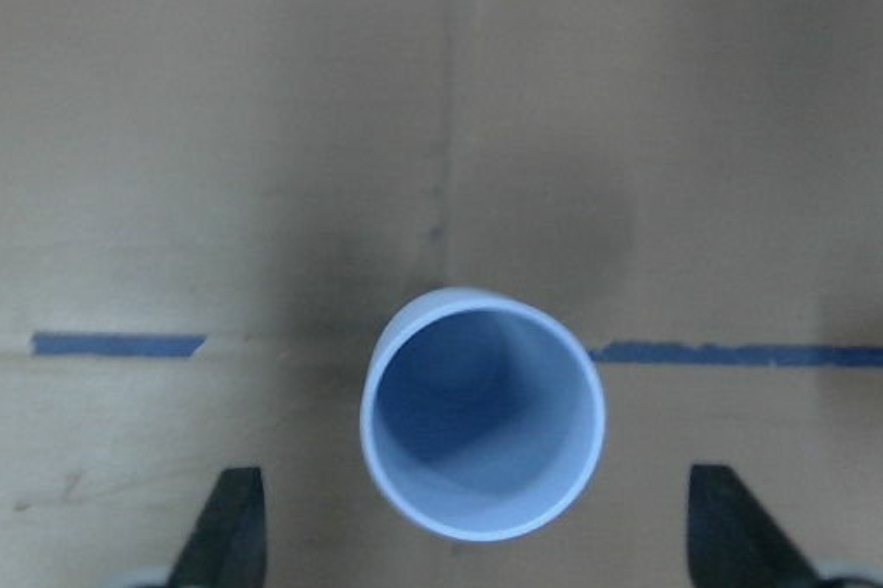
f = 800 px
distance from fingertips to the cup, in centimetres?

20.6 cm

